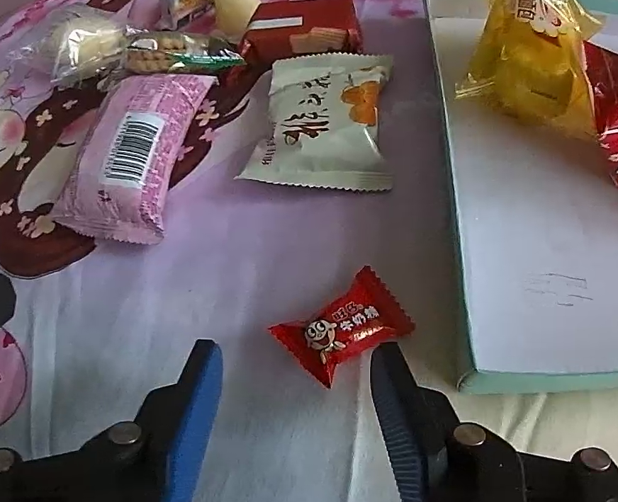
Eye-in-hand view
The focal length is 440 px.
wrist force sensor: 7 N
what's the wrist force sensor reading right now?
the wrist force sensor reads 7 N.
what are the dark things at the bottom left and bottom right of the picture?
they're the two fingers of the gripper.
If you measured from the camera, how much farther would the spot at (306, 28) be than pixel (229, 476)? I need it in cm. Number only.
8.6
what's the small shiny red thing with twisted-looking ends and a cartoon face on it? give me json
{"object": "wrapped candy"}
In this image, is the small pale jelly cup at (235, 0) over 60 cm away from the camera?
no
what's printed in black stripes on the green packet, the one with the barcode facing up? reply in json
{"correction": "the packet with the barcode facing up is pink, not green", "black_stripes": "barcode"}
